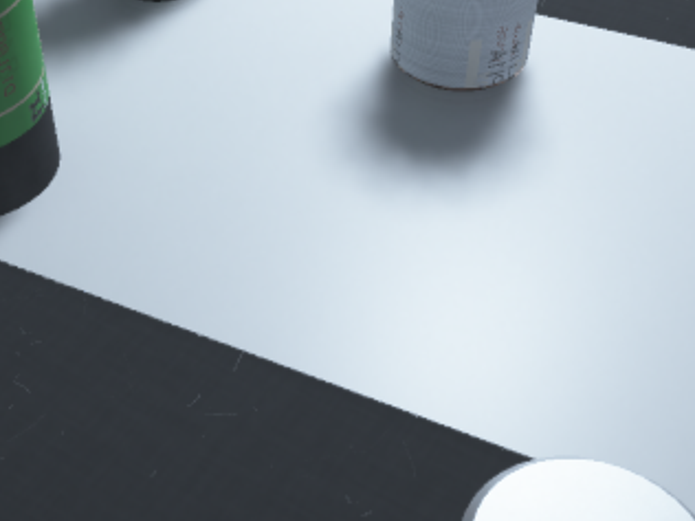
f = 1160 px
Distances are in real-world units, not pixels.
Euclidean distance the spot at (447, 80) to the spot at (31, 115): 22.0 centimetres
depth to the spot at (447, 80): 61.8 centimetres
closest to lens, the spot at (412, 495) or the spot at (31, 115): the spot at (412, 495)
